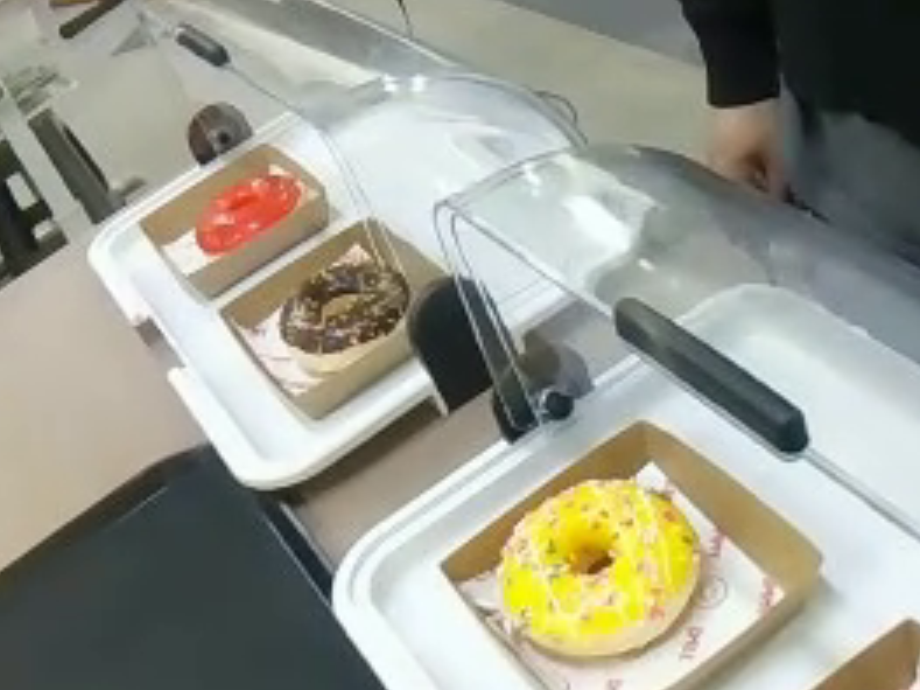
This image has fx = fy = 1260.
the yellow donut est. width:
9 centimetres
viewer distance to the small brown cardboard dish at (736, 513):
58 centimetres
